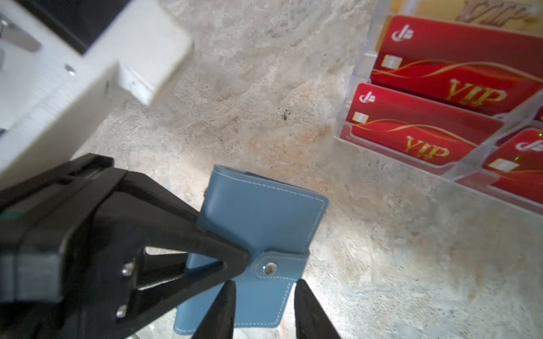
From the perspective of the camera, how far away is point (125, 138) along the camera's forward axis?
0.963 feet

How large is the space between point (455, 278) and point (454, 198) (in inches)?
2.38

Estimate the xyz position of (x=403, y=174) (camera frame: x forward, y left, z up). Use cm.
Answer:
(17.0, -12.7, 0.7)

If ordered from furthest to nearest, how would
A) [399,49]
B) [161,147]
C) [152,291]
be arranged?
[161,147] > [399,49] > [152,291]

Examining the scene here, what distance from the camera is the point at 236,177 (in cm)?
10.1

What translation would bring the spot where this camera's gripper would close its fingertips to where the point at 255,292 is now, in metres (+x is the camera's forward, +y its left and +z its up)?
(0.034, 0.003, -0.019)

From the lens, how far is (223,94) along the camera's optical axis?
23.9cm

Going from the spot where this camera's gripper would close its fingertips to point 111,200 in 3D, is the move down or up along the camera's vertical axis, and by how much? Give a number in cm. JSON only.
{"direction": "up", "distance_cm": 4.4}

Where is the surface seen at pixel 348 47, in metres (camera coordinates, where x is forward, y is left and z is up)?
(0.192, -0.088, 0.128)

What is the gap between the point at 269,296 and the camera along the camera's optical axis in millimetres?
134

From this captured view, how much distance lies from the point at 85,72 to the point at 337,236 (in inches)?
7.79

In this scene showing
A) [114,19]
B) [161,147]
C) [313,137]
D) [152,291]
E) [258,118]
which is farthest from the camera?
[161,147]

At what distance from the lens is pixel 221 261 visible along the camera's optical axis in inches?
4.52

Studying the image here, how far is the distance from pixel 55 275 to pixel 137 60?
66 millimetres

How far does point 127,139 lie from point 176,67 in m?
0.281

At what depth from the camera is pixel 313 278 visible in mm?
190

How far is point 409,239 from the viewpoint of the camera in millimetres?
166

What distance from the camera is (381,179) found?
17.5cm

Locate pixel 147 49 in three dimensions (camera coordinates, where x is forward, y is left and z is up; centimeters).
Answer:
(6.7, 4.0, 4.4)

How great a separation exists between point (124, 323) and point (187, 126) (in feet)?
0.708

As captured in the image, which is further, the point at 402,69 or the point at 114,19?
the point at 402,69

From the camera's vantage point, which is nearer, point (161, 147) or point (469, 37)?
point (469, 37)

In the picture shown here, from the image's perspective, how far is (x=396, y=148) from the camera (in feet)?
0.531

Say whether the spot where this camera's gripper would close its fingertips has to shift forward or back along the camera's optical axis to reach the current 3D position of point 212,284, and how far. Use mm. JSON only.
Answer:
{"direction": "forward", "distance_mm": 18}

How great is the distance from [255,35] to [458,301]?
314 millimetres

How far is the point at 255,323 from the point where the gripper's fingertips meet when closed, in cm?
6.3

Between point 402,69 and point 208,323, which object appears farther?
point 402,69
